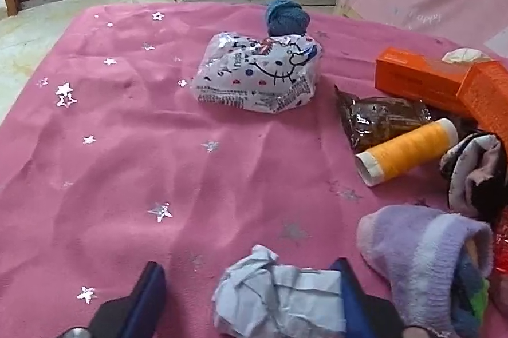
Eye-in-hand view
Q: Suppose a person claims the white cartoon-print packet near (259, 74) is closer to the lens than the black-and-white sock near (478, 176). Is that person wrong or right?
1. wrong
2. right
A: 1
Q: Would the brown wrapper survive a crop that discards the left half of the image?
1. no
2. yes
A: 2
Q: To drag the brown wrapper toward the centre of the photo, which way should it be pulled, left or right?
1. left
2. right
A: 1
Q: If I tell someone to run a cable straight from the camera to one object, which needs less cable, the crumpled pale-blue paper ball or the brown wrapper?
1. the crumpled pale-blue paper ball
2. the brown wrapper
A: 1
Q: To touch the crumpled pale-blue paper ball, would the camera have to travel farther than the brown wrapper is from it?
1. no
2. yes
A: 1
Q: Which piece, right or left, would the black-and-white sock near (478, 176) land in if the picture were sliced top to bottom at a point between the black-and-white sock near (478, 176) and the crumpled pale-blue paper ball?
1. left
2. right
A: 2
